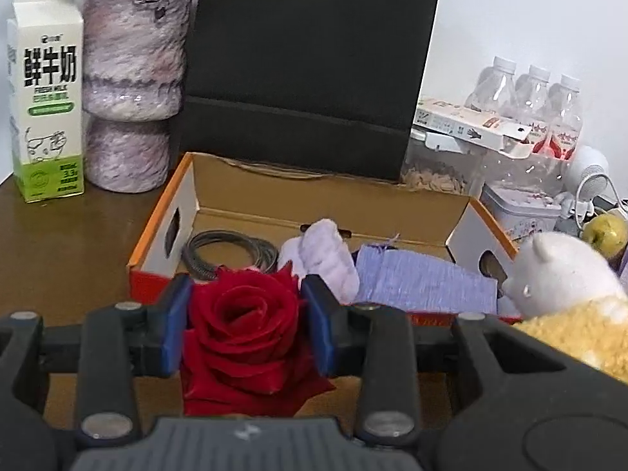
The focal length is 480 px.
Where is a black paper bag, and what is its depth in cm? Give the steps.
Pixel: (310, 54)
Edges: (188, 31), (423, 72)
Size in pixels = sqrt((423 - 188)^2 + (72 - 31)^2) = 239 px
True size ≈ 25.7 cm
Distance from the camera = focal length * true size / size in pixels = 480 * 25.7 / 239 = 51.6 cm
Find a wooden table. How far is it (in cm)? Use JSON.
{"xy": [8, 247], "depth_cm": 42.0}
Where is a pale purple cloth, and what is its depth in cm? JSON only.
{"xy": [420, 286], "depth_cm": 37.0}
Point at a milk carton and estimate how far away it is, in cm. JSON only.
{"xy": [46, 99], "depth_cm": 47.4}
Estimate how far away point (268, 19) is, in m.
0.488
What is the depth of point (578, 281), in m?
0.185
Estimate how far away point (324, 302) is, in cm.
12.1
